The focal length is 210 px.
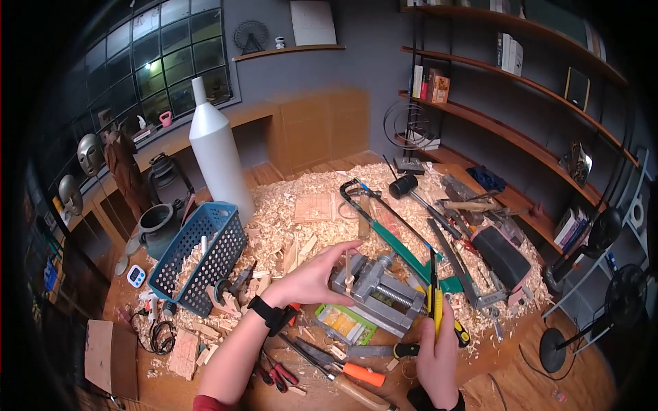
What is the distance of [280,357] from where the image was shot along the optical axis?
13.78 inches

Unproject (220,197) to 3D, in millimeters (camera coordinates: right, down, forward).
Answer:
(-333, -84, 505)

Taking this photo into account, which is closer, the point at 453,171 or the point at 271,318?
the point at 271,318

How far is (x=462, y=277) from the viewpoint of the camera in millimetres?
447

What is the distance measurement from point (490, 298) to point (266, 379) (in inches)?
20.93

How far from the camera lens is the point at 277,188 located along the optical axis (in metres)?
0.727

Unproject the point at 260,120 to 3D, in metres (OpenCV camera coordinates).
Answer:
(-0.839, -1.112, 1.844)

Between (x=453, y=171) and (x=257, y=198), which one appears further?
(x=453, y=171)

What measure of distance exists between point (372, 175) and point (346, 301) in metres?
0.539

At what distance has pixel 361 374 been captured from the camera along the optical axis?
0.313 m

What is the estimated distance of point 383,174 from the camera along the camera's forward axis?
77.4 cm

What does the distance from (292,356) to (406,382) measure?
228 mm

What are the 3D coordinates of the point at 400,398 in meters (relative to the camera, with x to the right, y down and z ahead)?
(0.109, 0.319, 0.290)

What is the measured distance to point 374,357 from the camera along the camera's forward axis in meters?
0.352

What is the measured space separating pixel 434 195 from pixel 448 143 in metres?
1.066

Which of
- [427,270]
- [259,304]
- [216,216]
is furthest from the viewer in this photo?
[216,216]

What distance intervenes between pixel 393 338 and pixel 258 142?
229.7cm

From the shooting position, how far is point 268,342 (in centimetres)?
37.2

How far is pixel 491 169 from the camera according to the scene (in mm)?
1326

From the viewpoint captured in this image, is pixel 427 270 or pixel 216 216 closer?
pixel 427 270

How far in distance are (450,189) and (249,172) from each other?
2.120 metres

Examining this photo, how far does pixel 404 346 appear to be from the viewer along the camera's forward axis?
0.356m

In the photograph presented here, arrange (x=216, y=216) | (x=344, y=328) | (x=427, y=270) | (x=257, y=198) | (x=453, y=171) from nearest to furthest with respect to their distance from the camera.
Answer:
(x=344, y=328) → (x=427, y=270) → (x=216, y=216) → (x=257, y=198) → (x=453, y=171)
